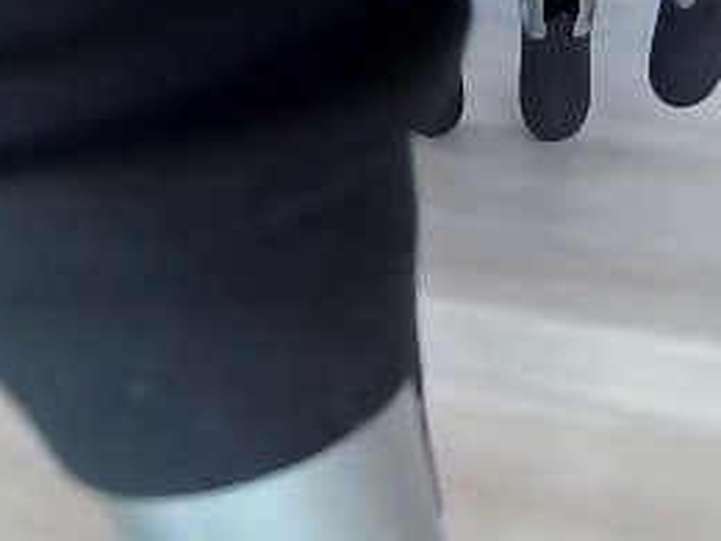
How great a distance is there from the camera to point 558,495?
0.471 metres

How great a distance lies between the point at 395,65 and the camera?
0.181 feet

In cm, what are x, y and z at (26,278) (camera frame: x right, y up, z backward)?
(-1.8, -0.1, -4.9)

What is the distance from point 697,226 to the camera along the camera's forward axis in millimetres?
133

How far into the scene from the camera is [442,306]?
0.127m

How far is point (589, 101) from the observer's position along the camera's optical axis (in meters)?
0.159

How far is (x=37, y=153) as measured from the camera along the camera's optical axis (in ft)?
0.157

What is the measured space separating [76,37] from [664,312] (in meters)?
0.095

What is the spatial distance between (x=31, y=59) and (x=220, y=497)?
0.101 ft

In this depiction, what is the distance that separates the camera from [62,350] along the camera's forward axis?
0.052 meters

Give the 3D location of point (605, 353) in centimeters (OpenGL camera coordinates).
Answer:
(3.6, -1.2, -12.1)

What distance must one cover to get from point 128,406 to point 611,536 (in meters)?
0.444

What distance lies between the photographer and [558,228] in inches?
5.38

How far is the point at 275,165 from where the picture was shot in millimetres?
51

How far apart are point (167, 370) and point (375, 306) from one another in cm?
1.5

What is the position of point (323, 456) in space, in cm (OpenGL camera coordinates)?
(-0.3, -1.3, -6.0)
